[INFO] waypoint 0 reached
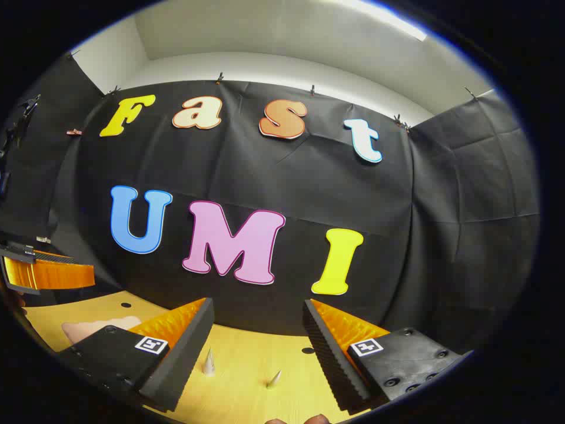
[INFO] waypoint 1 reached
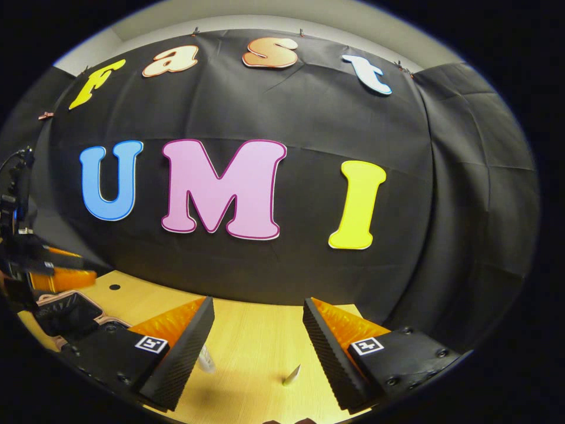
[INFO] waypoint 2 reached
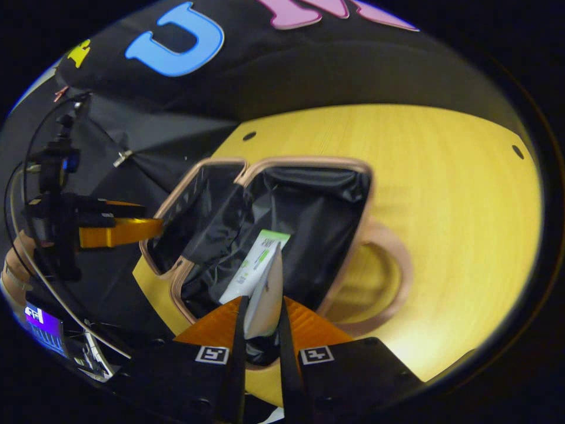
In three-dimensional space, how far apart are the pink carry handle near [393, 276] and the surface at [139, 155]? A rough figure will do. 86cm
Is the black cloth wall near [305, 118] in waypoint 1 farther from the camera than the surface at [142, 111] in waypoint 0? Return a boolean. false
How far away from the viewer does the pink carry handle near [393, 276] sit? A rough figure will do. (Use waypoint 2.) 20cm
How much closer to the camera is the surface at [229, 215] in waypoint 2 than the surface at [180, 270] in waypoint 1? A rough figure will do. 25cm
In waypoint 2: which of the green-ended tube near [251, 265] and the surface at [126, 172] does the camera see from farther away the surface at [126, 172]
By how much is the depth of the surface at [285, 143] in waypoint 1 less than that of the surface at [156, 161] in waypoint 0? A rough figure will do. 14cm
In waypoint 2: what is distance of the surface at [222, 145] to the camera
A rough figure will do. 67cm
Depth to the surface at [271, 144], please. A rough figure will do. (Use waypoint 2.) 50cm
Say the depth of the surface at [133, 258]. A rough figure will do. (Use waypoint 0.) 60cm
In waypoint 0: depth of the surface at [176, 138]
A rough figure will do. 66cm
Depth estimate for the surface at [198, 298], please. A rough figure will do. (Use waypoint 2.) 24cm
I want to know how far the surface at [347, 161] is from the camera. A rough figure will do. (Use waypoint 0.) 73cm
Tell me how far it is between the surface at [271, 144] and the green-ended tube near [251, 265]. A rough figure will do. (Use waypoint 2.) 38cm
